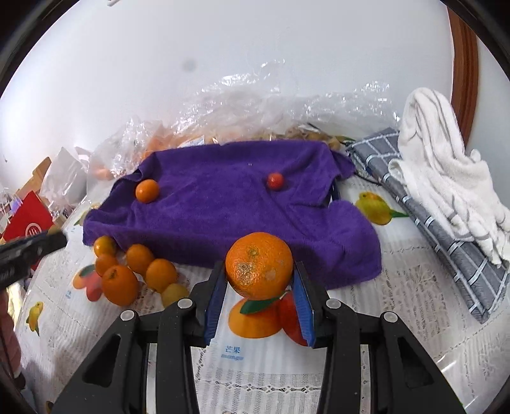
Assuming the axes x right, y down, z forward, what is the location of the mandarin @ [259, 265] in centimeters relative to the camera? 0.0, 2.6, 10.2
